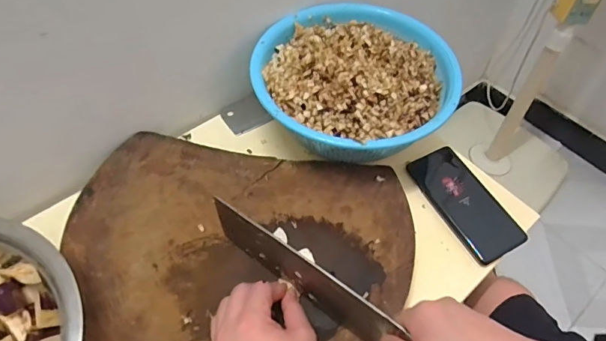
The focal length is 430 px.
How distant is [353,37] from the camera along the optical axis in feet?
1.799

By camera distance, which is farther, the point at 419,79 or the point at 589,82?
the point at 589,82

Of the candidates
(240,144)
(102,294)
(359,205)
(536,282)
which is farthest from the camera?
(536,282)

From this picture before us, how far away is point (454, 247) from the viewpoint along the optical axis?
511 mm

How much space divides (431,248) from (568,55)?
85.9cm

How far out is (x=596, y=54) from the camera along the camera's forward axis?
105.4 centimetres

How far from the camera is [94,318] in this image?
43.4cm

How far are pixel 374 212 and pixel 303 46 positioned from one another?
9.21 inches

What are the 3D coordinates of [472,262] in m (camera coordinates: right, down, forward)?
(0.200, 0.109, 0.501)

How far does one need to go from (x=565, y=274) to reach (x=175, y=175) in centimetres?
93.1

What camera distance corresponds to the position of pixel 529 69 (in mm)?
923

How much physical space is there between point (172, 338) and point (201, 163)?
20.2 cm

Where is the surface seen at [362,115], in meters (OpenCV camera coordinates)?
(0.071, -0.065, 0.502)

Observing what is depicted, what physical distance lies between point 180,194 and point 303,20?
0.951 ft

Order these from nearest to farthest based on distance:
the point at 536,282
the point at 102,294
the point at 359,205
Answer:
1. the point at 102,294
2. the point at 359,205
3. the point at 536,282

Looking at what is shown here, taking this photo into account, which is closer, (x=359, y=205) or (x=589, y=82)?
(x=359, y=205)

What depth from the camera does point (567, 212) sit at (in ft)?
3.421

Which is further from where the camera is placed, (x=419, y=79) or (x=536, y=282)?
(x=536, y=282)

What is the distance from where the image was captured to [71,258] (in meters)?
0.467

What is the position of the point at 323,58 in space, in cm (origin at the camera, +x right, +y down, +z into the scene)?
(2.6, -13.6, 52.3)

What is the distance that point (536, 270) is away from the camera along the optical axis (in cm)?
101.7

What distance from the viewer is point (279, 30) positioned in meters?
0.584

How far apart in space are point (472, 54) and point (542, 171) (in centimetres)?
36.7
